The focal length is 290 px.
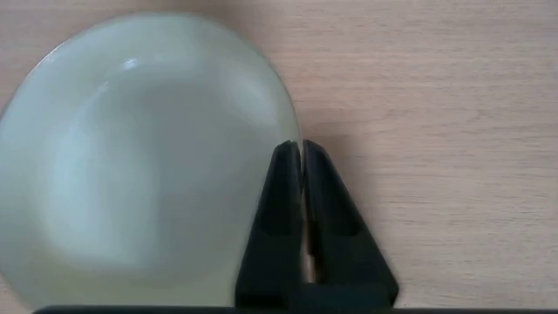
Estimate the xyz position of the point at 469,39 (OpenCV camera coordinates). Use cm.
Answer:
(9.7, -5.9, 14.2)

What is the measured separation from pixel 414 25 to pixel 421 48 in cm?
1.3

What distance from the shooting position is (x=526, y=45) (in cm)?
13.9

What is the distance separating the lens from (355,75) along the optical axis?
0.145 metres

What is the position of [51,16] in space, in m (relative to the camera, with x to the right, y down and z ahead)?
(-0.136, -0.084, 0.170)

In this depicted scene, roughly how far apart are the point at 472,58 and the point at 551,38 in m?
0.038

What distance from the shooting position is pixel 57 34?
0.167 meters

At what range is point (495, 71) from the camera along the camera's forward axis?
0.139m

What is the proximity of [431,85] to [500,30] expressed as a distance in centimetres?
4.5

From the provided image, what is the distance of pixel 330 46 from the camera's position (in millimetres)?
149

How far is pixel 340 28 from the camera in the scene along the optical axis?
0.494 feet

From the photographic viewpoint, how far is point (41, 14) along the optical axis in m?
0.171

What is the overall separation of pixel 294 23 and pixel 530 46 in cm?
11.8

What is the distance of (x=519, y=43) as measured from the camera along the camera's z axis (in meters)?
0.140
